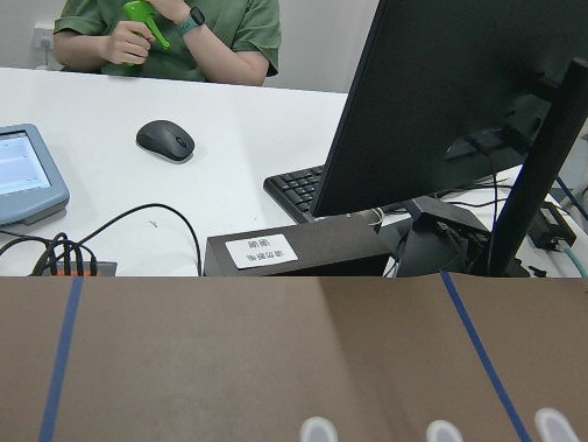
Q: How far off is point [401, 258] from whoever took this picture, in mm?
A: 759
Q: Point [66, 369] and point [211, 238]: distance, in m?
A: 0.252
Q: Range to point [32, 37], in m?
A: 2.139
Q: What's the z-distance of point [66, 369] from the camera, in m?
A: 0.449
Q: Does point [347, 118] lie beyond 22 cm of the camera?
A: Yes.
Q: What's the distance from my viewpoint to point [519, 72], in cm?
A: 63.2
